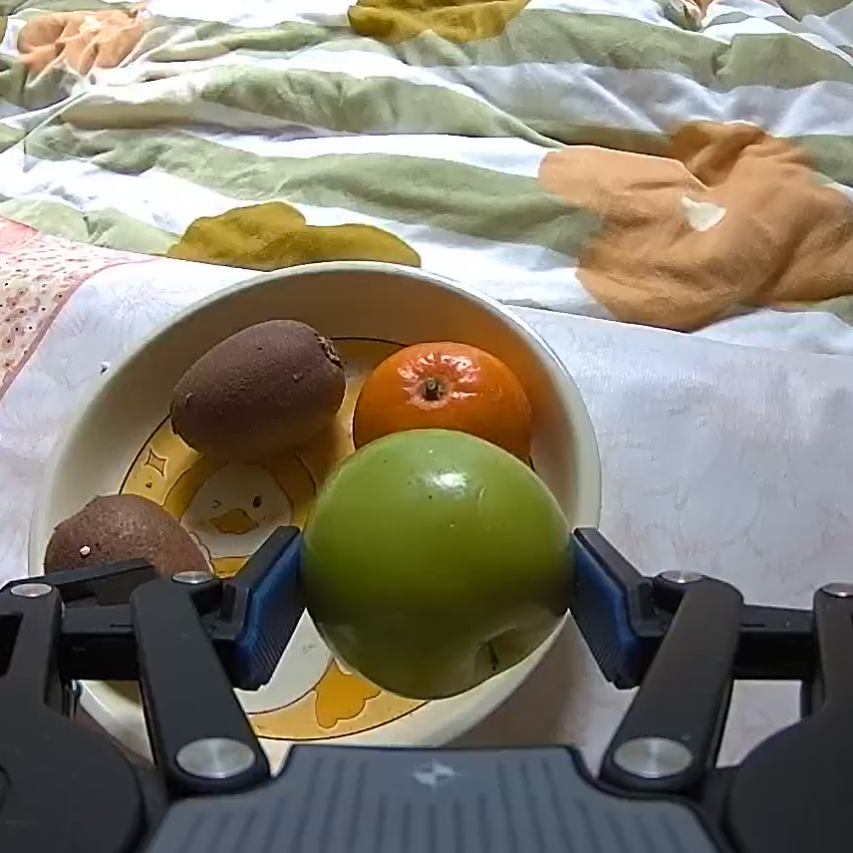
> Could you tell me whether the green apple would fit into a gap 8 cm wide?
yes
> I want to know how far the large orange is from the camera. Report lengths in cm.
22.5 cm
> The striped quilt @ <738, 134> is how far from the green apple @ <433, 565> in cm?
62.4 cm
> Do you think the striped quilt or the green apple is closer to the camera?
the green apple
